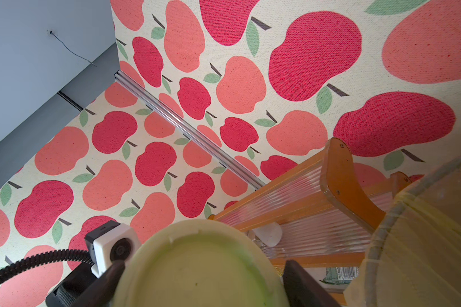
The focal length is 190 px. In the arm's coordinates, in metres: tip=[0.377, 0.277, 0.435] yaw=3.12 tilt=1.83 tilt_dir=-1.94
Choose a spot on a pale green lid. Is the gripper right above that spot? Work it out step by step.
Pale green lid: pixel (200, 286)
Going straight down, the gripper lands at: (203, 272)
Offset right in the image ≈ -0.003 m
Offset up in the image ≈ -0.008 m
Image right, in the arm's axes = (cos(yaw), sin(yaw)) = (cos(3.12), sin(3.12)) = (-1.000, 0.022)
Image up, in the arm's axes = (-sin(yaw), cos(yaw)) = (-0.022, -1.000)
Move = offset right · image right + offset up · image up = -0.003 · (-1.000, 0.022) + (-0.008) · (-0.022, -1.000) = (0.003, 0.008) m
Goal = tip + move = (0.377, 0.277) + (0.003, 0.008) = (0.380, 0.285) m
Length of the move = √(0.003² + 0.008²) = 0.009 m
Lined up (within 0.02 m)? 0.009 < 0.02, so yes
